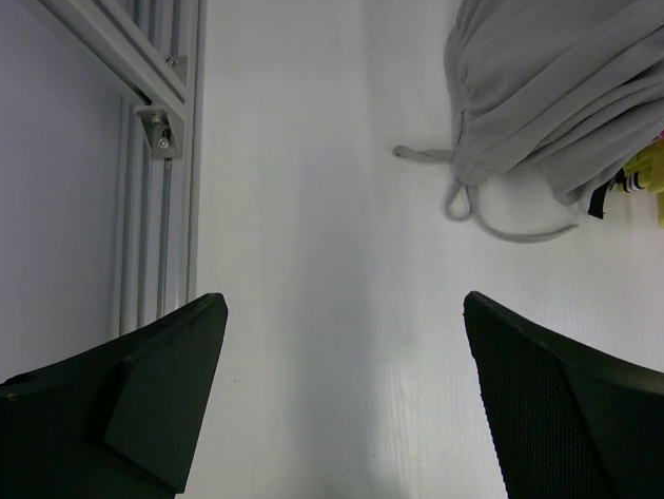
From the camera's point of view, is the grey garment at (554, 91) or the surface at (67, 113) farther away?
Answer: the surface at (67, 113)
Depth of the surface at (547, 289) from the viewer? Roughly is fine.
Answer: 421 mm
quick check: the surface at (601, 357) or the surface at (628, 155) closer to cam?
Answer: the surface at (601, 357)
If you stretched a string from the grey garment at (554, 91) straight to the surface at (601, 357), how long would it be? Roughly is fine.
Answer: 227 mm
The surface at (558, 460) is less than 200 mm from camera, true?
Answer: yes
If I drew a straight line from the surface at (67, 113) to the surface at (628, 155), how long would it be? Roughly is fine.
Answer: 489 mm
